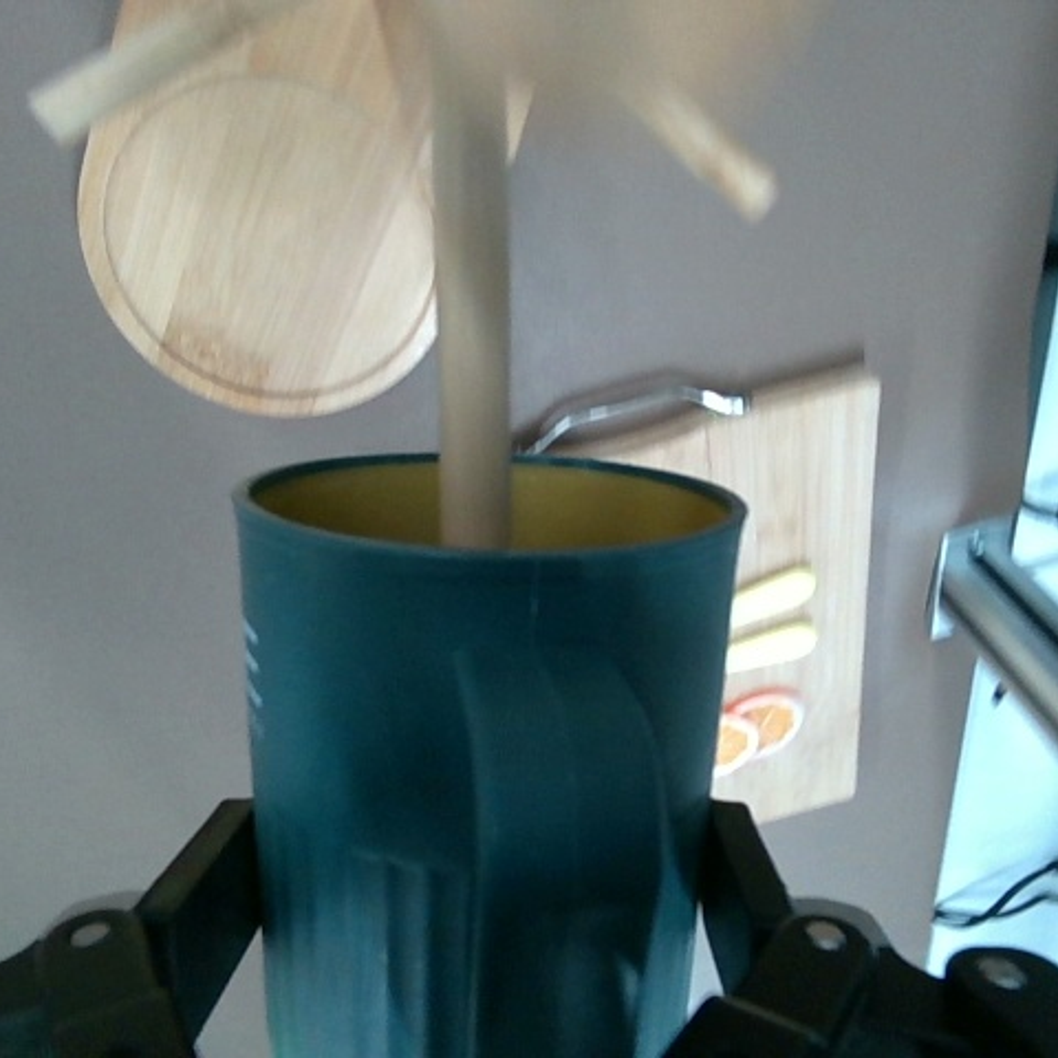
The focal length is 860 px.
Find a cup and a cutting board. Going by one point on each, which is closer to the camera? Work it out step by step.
Cup: pixel (481, 726), depth ≈ 9.9 cm
Cutting board: pixel (801, 452), depth ≈ 40.7 cm
Depths: 9.9 < 40.7
Closer to the camera: cup
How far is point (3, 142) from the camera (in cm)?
28.9
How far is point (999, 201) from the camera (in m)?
0.37
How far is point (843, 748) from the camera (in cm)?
55.4
